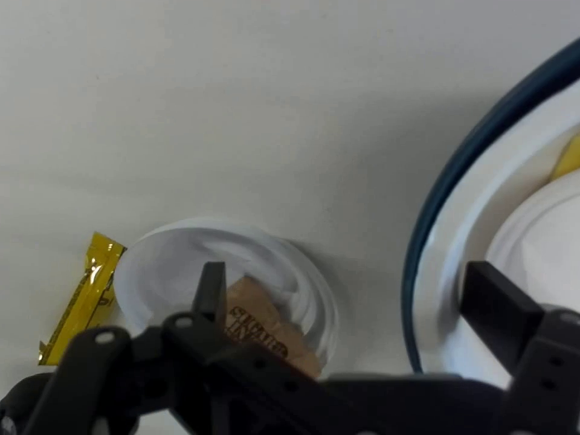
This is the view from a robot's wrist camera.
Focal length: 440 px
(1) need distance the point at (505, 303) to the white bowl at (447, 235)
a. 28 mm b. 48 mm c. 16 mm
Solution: a
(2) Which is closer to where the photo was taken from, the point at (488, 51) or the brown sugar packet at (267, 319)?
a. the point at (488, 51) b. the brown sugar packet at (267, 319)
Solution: a
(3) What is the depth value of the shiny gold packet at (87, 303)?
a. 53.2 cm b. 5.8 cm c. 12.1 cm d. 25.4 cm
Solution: d
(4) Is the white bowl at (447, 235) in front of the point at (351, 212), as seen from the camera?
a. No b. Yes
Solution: b
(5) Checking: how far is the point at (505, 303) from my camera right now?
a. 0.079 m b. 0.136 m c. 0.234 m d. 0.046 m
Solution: b
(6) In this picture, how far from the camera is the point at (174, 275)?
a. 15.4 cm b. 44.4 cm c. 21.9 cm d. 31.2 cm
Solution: c
